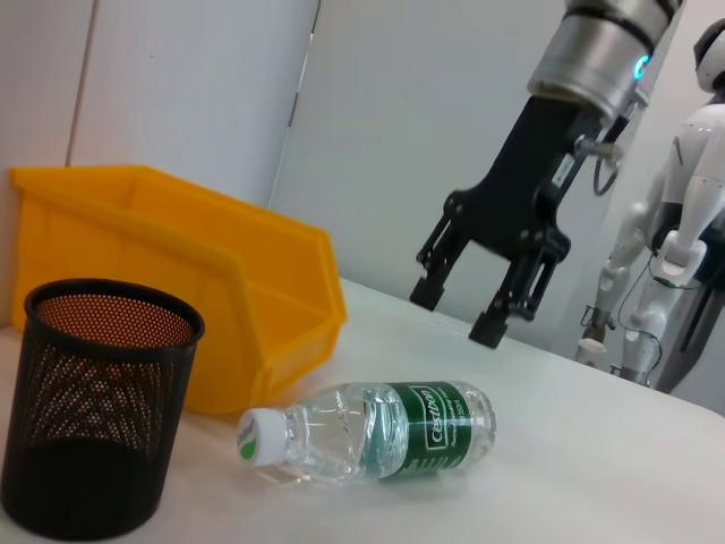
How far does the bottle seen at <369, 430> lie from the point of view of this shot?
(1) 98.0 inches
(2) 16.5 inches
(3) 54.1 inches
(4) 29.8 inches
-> 2
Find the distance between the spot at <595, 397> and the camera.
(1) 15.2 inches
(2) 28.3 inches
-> 2
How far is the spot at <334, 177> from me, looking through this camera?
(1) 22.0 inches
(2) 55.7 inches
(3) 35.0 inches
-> 3
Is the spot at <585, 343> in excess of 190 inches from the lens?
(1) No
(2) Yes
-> 1
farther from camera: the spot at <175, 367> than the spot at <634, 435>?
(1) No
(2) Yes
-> 1
